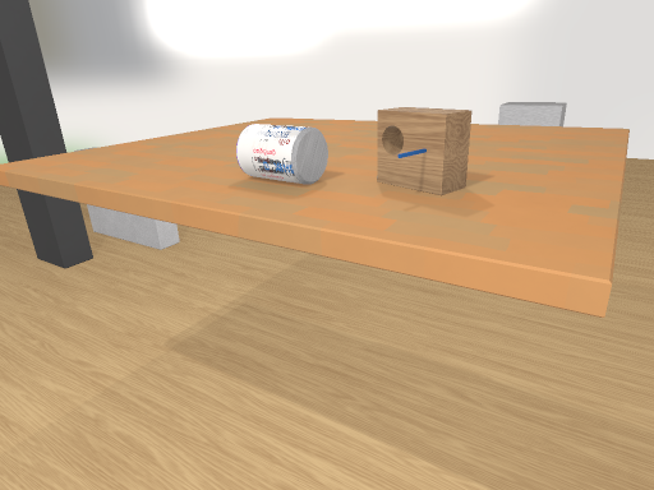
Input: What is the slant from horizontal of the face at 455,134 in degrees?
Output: 90
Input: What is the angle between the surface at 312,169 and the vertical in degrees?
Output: 0
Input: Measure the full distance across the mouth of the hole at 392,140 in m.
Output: 0.04
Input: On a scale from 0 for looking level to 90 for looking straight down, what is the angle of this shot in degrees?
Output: 22
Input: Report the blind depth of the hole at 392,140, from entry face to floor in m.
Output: 0.04
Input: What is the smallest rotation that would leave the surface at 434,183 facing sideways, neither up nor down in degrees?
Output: 0
